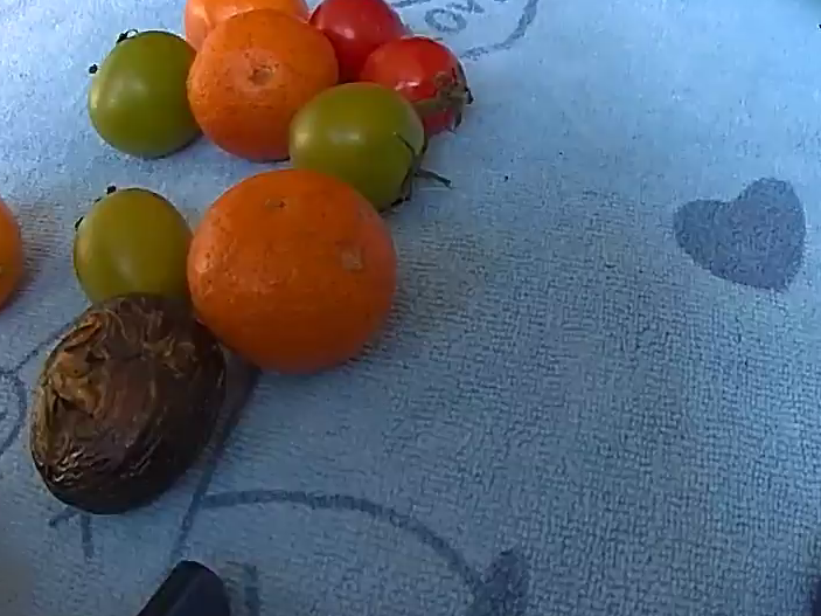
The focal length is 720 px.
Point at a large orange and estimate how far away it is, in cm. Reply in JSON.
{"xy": [291, 264], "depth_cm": 11.7}
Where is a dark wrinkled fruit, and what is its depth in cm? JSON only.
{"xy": [129, 390], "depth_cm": 10.7}
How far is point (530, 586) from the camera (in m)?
0.113
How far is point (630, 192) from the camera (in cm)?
16.3
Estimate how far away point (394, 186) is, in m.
0.152
